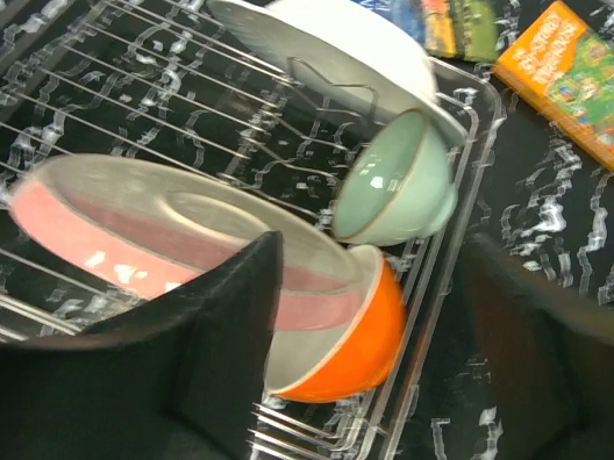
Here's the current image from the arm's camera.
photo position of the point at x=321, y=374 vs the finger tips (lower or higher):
lower
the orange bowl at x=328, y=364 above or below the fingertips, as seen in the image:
below
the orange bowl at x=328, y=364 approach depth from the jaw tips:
0.3 inches
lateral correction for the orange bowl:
left
